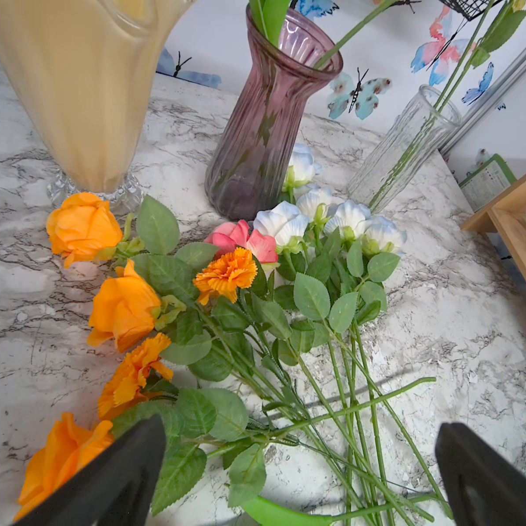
Q1. Relative to the gripper's fingertips, which is closer, the purple vase at (247,168) or the orange marigold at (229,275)?
1: the orange marigold
2: the purple vase
A1. 1

Q2. Relative to the camera, is the purple vase at (247,168) closer or farther than the creamy yellow vase at (77,51)?
1: farther
2: closer
A2. 1

Q3. When the creamy yellow vase at (77,51) is moved over to the orange rose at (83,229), does it end up farther from the camera or closer to it?
1: closer
2: farther
A3. 2

Q4. Toward the orange rose: must the purple vase at (247,168) shift left or right in the frame?
1: left
2: right
A4. 1

Q5. To get to the orange rose, does the creamy yellow vase at (77,51) need to travel up or down in the frame?
1: down
2: up
A5. 1

